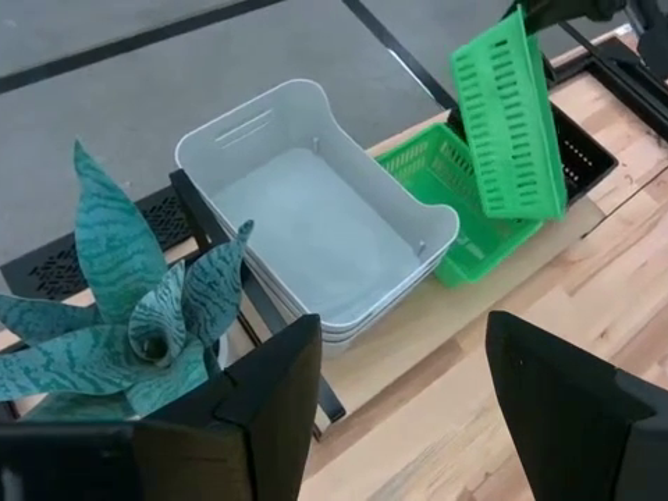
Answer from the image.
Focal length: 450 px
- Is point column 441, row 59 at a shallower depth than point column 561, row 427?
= no
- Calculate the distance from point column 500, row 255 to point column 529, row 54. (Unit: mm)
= 168
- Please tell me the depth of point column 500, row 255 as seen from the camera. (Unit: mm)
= 403
